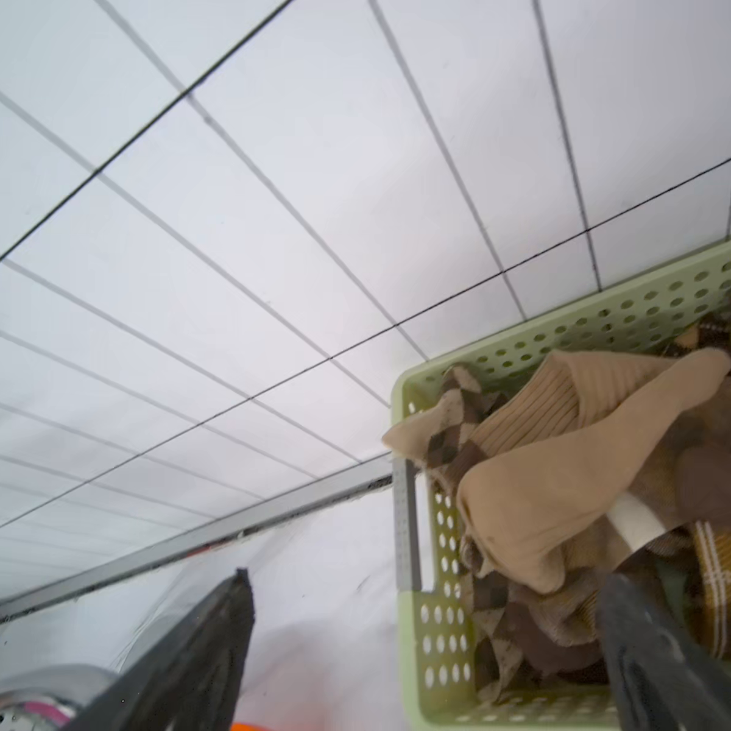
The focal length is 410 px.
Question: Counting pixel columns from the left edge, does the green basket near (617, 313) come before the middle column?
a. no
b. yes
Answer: a

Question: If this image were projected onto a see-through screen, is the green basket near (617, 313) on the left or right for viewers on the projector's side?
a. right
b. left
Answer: a

